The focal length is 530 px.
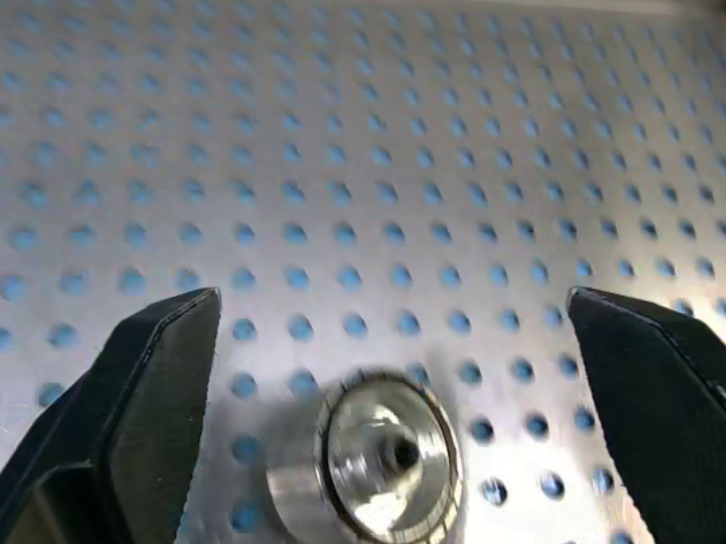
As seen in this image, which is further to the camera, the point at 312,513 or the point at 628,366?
the point at 312,513

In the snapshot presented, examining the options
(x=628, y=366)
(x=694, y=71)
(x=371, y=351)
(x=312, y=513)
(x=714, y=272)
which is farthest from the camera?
(x=694, y=71)

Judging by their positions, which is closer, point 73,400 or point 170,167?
point 73,400

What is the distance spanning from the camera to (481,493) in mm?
141

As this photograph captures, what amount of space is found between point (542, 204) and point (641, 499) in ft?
0.434

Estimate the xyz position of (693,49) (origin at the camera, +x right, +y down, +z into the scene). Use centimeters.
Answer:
(16.2, -11.0, 26.4)

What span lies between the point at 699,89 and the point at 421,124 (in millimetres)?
145

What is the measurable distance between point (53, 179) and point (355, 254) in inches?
3.86

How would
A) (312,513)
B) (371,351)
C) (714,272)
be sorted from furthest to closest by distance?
(714,272) → (371,351) → (312,513)

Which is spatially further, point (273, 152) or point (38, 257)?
point (273, 152)

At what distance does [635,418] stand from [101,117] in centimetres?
17.6

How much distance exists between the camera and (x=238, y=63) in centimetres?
19.9

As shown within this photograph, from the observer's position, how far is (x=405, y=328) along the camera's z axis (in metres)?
0.160

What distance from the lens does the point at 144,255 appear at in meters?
0.153

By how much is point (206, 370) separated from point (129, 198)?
95mm

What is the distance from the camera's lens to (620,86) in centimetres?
23.9

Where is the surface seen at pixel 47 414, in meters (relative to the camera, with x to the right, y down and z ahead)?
(-0.039, 0.017, 0.063)

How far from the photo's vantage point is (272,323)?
0.496 ft

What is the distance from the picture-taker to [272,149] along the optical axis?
181mm

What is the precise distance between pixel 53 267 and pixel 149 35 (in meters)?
0.104

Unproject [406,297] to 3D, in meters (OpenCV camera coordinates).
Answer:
(0.013, 0.008, 0.166)

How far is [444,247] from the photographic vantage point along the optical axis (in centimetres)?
17.8

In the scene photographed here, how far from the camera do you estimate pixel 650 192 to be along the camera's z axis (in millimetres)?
209
